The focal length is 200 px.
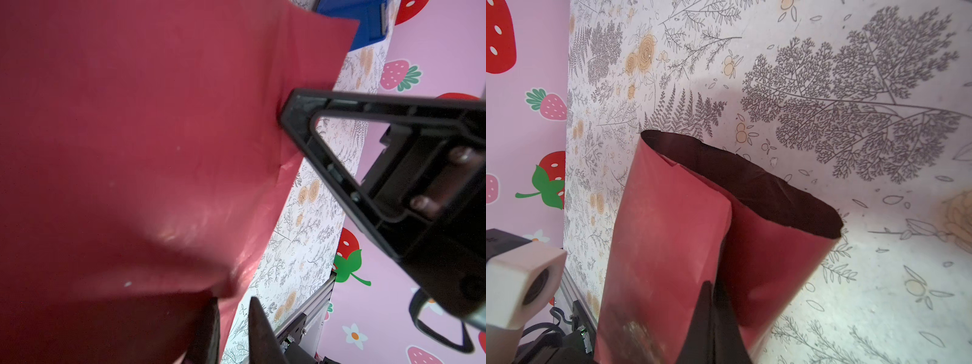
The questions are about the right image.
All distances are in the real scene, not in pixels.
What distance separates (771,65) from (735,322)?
161 mm

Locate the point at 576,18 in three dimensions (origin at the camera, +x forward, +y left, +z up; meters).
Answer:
(0.434, 0.350, 0.350)

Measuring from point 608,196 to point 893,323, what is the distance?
387mm

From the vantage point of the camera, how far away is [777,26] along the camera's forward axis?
15.7 cm

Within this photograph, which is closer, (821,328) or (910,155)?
(910,155)

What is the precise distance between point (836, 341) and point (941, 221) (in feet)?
0.30

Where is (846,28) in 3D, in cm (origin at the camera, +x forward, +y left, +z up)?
(13.0, -7.2, 9.0)

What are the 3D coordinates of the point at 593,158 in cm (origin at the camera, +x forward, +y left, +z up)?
(39.0, 27.2, 4.4)

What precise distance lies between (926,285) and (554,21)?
0.79 m

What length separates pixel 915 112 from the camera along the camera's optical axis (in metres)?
0.11

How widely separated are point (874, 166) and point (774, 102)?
78 mm

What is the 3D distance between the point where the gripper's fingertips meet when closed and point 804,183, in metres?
0.10

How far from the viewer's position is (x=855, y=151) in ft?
0.43

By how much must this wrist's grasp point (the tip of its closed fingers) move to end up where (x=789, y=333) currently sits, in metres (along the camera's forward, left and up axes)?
(0.065, -0.053, -0.059)

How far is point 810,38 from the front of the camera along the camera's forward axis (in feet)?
0.47

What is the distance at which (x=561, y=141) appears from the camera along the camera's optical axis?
54.8cm

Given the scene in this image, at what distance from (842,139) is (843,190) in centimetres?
3.0

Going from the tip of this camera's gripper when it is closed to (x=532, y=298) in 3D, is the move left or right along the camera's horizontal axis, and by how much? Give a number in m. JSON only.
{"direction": "left", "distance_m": 0.099}

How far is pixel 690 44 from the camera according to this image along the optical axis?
0.21 metres

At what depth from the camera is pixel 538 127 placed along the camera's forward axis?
50.3cm

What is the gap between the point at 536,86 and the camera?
0.48 metres

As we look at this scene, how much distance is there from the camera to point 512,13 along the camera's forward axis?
1.395ft

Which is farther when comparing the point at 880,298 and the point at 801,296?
the point at 801,296

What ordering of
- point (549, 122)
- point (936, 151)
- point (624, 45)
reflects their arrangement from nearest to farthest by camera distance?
point (936, 151) < point (624, 45) < point (549, 122)

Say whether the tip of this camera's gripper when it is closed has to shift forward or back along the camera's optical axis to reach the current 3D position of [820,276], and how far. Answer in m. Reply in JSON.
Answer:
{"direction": "forward", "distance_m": 0.050}

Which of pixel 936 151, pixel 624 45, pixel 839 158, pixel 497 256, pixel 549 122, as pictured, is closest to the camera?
pixel 497 256
